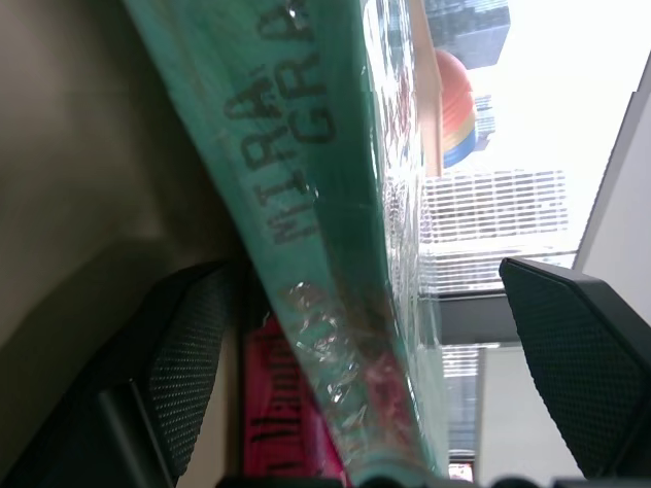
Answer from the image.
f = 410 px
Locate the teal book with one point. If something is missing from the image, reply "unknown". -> (327, 204)
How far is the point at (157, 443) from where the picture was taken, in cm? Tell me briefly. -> 6cm, roughly.
